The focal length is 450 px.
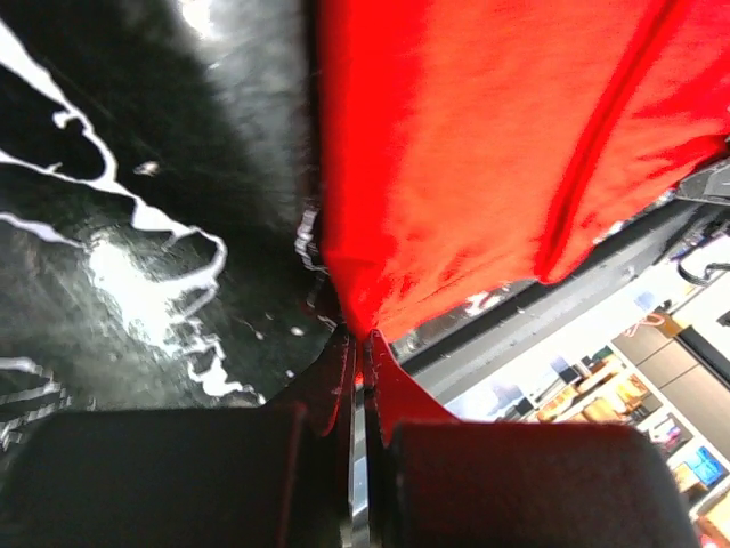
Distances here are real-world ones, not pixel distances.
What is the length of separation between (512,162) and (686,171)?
0.146m

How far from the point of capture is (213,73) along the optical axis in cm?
7.0

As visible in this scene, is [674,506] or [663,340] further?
[663,340]

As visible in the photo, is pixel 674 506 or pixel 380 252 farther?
pixel 380 252

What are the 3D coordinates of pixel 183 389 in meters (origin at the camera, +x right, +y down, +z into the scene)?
(-0.057, 0.035, 0.137)

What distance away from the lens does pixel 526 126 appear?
0.126 meters

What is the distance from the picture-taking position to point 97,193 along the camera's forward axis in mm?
74

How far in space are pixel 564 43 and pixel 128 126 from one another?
99 millimetres

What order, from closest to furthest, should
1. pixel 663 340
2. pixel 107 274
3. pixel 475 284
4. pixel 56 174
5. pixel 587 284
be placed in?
pixel 56 174, pixel 107 274, pixel 475 284, pixel 587 284, pixel 663 340

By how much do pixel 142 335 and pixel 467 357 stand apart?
0.778ft

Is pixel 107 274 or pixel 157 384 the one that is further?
pixel 157 384

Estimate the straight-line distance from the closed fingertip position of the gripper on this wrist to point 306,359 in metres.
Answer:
0.032

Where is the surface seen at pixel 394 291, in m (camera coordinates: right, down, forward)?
(0.009, 0.005, 0.152)

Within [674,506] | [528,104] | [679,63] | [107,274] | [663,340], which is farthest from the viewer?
[663,340]

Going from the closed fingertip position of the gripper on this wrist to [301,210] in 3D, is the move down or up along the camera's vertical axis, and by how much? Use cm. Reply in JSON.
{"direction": "up", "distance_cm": 3.5}

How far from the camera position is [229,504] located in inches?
1.19

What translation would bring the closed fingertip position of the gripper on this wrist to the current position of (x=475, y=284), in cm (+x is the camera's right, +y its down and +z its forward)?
(4.9, -1.6, 4.3)

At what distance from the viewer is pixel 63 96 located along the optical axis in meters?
0.061

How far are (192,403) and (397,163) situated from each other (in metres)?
0.103

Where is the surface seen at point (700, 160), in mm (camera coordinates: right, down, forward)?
(166, -59, 219)

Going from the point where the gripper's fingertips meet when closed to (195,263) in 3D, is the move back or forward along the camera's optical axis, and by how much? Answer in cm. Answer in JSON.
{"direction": "back", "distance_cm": 5.0}

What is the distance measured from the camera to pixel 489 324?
28.6 centimetres

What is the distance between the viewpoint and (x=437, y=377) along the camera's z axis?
300 mm

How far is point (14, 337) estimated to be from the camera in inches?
3.43

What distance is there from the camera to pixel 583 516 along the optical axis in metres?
0.029

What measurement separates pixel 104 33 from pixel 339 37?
0.036m

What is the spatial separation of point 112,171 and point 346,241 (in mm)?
59
